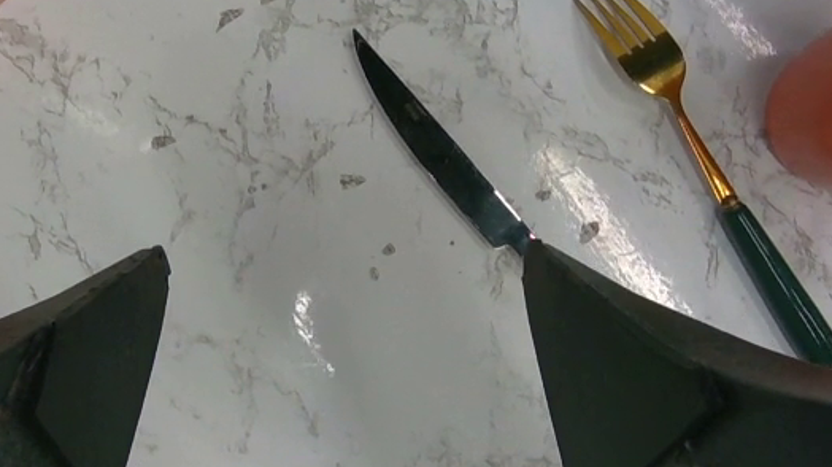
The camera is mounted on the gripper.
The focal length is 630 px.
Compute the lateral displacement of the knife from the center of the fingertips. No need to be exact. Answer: Right 4 cm.
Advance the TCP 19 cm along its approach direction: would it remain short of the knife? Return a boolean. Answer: False
